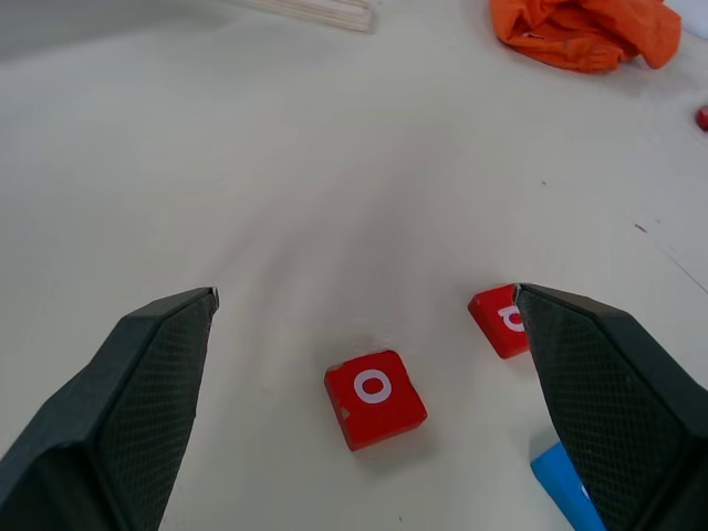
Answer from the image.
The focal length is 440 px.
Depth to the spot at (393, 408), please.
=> The distance between the lens and the spot at (393, 408) is 16.6cm.
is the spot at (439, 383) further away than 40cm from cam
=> no
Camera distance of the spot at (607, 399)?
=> From the viewpoint of this photo, the spot at (607, 399) is 6.9cm away.
